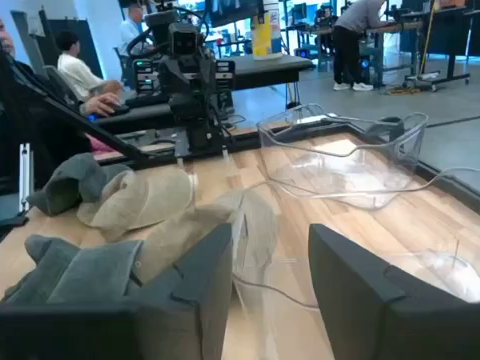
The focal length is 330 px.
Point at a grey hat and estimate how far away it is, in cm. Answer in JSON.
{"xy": [79, 179], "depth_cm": 53.2}
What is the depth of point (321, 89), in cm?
493.1
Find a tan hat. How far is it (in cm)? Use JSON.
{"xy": [143, 199], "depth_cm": 53.0}
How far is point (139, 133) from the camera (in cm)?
103.7
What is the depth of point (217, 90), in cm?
61.3
